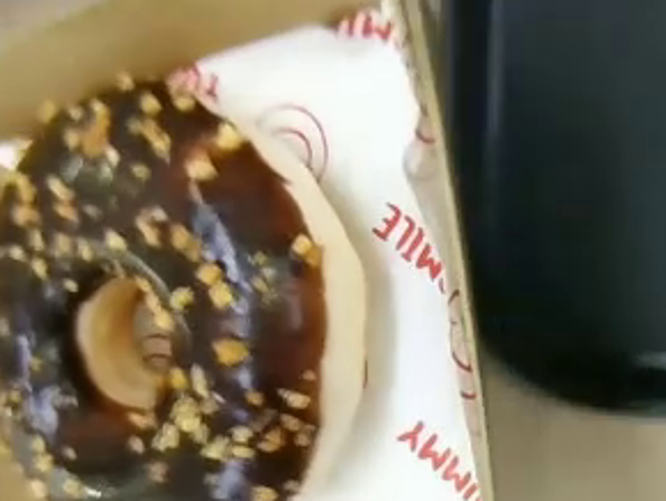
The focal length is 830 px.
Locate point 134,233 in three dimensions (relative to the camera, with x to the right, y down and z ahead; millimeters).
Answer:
(-35, -3, 142)

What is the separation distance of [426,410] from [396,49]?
6.7cm

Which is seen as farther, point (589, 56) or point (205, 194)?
point (589, 56)

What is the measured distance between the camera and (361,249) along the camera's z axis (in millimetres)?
156

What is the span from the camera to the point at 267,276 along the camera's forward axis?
0.135 m

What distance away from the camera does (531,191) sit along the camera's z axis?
0.861ft

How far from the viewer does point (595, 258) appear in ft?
0.830

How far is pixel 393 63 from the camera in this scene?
15.2 cm

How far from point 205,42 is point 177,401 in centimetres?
7.0

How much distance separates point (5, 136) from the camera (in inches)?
7.47

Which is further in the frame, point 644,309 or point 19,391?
point 644,309

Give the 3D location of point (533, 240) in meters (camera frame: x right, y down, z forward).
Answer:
(0.064, -0.004, 0.262)

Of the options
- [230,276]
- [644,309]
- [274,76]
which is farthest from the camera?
[644,309]

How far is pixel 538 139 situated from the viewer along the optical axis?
0.260 meters

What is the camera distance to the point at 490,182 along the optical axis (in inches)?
10.56

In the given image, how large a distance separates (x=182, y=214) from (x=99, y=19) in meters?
0.048

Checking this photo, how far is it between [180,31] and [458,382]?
8.6cm

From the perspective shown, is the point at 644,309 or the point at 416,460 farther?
the point at 644,309

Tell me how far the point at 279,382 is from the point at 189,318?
0.061ft

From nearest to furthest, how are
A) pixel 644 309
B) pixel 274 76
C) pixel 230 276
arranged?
pixel 230 276, pixel 274 76, pixel 644 309

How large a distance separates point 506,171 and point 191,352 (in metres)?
0.156

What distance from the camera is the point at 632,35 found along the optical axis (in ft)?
0.804

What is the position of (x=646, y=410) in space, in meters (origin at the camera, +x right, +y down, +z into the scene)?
(0.097, 0.049, 0.242)
